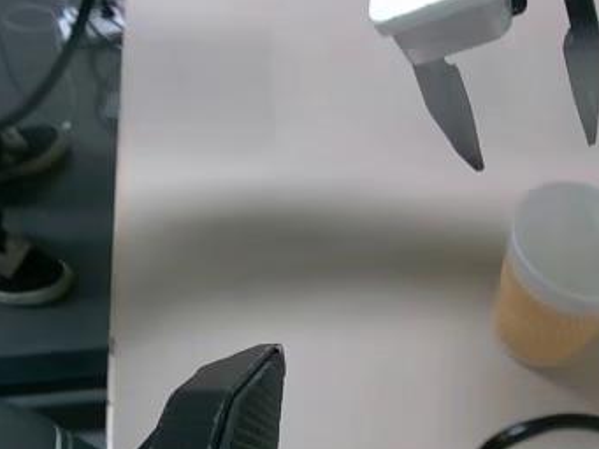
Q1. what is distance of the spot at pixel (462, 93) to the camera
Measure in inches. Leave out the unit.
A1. 13.0

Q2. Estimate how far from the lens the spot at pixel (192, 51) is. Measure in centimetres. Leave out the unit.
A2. 53.8

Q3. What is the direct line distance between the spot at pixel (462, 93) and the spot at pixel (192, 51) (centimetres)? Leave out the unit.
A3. 26.7

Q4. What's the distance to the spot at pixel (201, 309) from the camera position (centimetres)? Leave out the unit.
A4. 39.7

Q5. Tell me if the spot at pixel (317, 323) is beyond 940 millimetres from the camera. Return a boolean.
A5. false

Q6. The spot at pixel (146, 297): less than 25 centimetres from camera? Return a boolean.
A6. false

